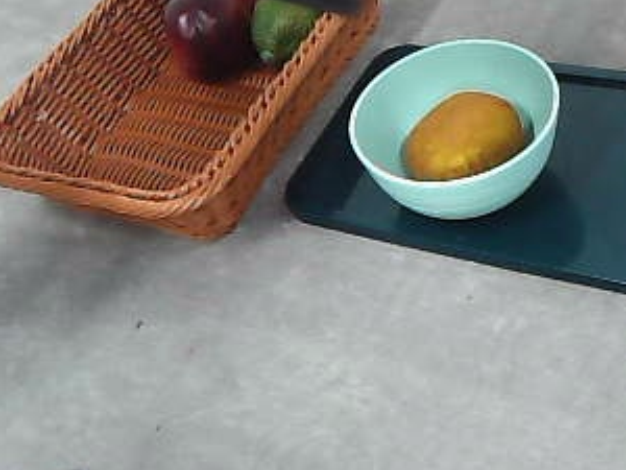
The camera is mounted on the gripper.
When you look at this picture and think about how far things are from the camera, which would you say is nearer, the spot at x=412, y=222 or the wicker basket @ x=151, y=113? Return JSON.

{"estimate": "spot at x=412, y=222"}

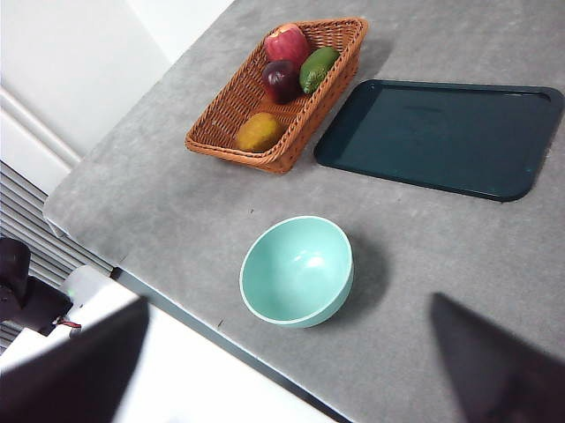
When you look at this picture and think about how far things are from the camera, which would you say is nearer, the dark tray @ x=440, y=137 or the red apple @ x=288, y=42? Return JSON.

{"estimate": "dark tray"}

